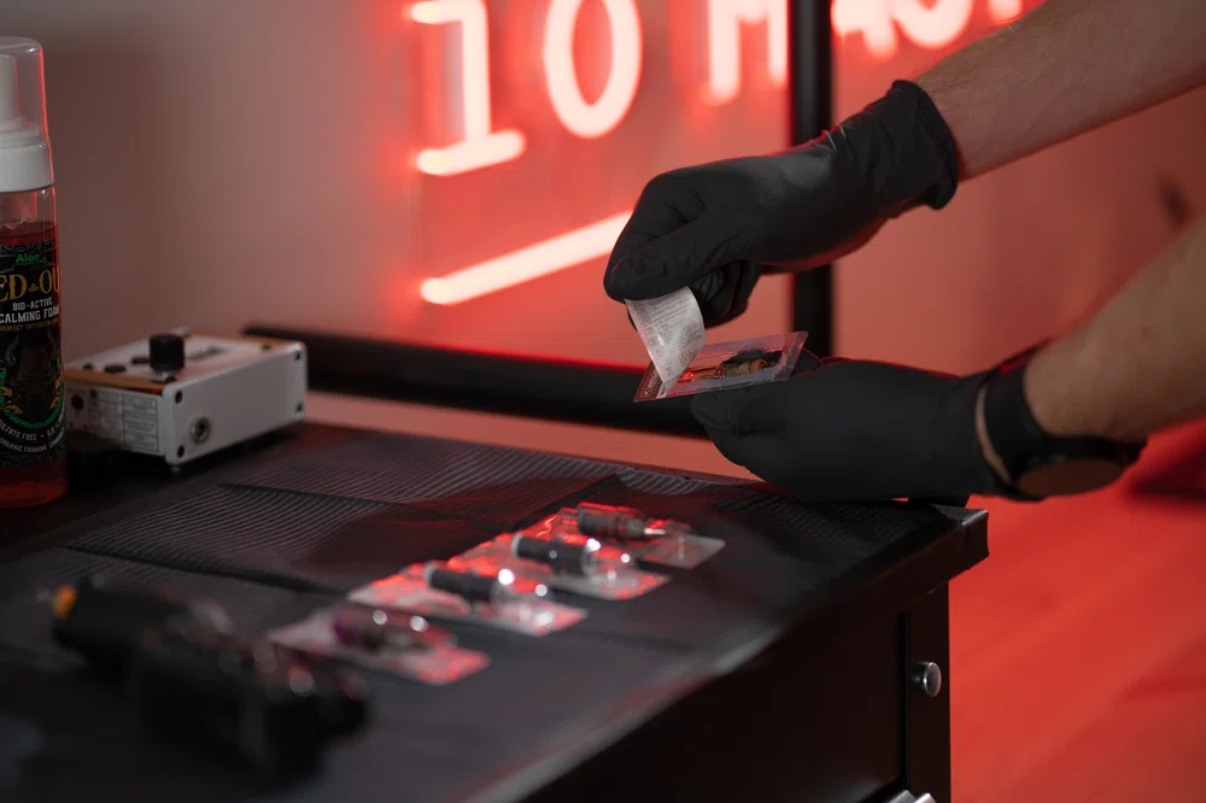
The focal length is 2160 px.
Question: Find the depth of the surface at (1158,397). (in centimeters) Answer in a sentence.
Answer: From where the picture was taken, the surface at (1158,397) is about 91.8 centimeters away.

Question: I want to know how far the tattoo power supply is from the camera. (in centimeters) Answer in a sentence.
Answer: Looking through the camera, the tattoo power supply is about 106.5 centimeters away.

Question: In this picture, how far from the camera is the surface at (318,293) (centimeters)? Answer in a sentence.
Answer: Seen from the camera, the surface at (318,293) lies at a depth of 153.8 centimeters.

Question: what's the gap in depth from the packaged needle cartridge on mat at (470,597) to the black nitrile glove at (784,206)
(in centimeters) Answer in a sentence.
Answer: Relative to the packaged needle cartridge on mat at (470,597), the black nitrile glove at (784,206) is further back by 23.3 centimeters.

Question: How far back from the lens is the surface at (1174,33) (centimeters)? Answer in a sentence.
Answer: The surface at (1174,33) sits 111.0 centimeters from the camera.

